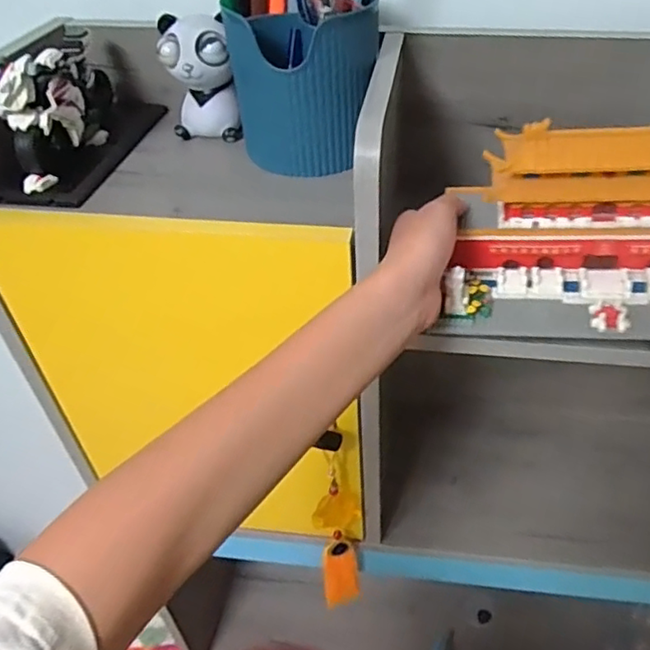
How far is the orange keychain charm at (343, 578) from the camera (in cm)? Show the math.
Endpoints: (339, 540), (343, 605)
True span ≈ 7.4 cm
Span in the image = √((343 − 339)² + (605 − 540)²) = 65 px
Focal length ≈ 590 px
Depth = focal length × true span ÷ span in the image = 590 × 7.4 ÷ 65 = 67.2 cm
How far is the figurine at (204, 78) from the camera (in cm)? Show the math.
Endpoints: (187, 15), (209, 138)
True span ≈ 10.8 cm
Span in the image = √((209 − 187)² + (138 − 15)²) = 125 px
Depth = focal length × true span ÷ span in the image = 590 × 10.8 ÷ 125 = 51.0 cm
